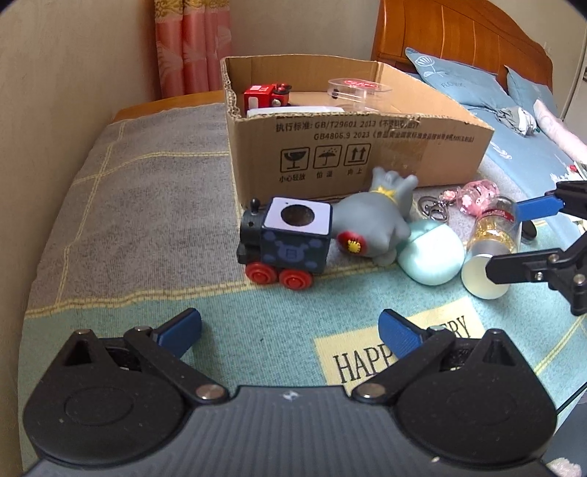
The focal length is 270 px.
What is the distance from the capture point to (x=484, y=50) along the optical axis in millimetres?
969

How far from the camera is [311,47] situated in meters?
1.105

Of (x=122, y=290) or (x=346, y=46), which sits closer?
(x=122, y=290)

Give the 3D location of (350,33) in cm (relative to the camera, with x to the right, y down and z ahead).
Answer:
(31.1, -108.3, 106.0)

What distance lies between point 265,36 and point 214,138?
1151 mm

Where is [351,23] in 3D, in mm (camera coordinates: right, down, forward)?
(309, -1122, 1011)

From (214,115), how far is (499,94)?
1.494 meters

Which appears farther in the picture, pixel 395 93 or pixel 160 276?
pixel 395 93

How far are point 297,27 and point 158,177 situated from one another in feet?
4.166

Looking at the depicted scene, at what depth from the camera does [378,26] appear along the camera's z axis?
949 millimetres

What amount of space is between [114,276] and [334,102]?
28.5 cm

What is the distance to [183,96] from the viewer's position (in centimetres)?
37.8

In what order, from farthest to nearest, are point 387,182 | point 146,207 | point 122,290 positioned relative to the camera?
point 146,207
point 387,182
point 122,290

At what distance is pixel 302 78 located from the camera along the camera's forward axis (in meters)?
0.355

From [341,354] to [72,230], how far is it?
23.5cm

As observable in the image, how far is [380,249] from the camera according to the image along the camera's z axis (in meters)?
0.149

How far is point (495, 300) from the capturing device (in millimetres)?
168

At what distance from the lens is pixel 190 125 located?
293mm

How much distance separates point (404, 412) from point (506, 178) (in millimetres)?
398

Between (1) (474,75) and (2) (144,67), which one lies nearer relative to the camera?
(2) (144,67)

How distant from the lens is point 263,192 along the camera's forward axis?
0.195m

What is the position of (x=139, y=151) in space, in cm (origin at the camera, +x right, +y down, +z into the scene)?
(-16.5, -10.4, 25.6)

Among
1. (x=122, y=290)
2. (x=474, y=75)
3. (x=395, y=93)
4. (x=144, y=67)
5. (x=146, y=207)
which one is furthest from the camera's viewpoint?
(x=474, y=75)
